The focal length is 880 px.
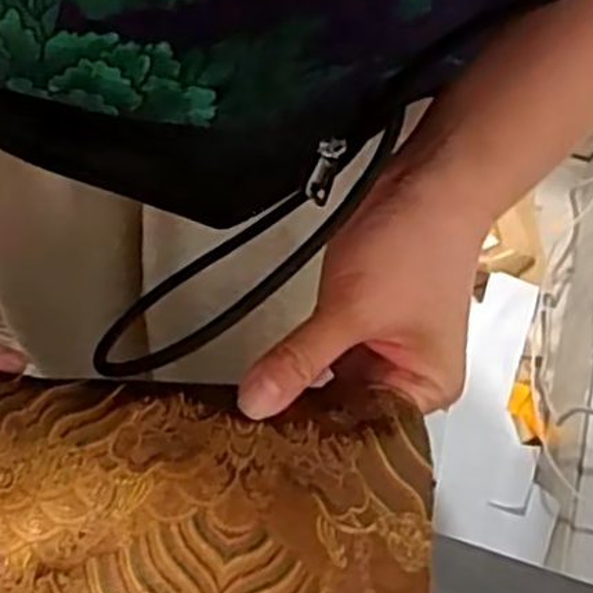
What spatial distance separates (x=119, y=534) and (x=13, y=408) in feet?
0.201

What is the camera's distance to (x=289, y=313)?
67.4 centimetres

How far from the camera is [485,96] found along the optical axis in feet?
1.161

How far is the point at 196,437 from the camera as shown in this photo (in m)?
0.335

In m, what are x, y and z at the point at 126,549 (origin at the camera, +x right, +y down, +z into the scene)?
(-0.061, 0.090, 0.313)

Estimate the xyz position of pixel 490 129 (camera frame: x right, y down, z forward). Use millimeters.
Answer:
(72, -64, 352)

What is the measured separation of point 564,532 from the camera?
1.184 meters

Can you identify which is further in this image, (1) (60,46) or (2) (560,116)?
(2) (560,116)

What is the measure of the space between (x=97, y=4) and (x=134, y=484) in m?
0.171

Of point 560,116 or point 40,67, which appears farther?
point 560,116

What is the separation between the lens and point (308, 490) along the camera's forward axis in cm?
33.6

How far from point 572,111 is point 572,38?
0.027 metres

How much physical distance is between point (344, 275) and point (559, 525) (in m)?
0.956

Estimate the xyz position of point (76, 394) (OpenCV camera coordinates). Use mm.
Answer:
(-84, 38, 331)

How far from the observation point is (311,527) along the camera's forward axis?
33.1cm

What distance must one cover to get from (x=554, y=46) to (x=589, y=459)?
3.097 feet

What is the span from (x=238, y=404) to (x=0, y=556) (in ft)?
0.338

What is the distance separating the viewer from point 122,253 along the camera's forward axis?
26.55 inches

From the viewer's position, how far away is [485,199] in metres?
0.358

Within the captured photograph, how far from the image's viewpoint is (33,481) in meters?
0.316
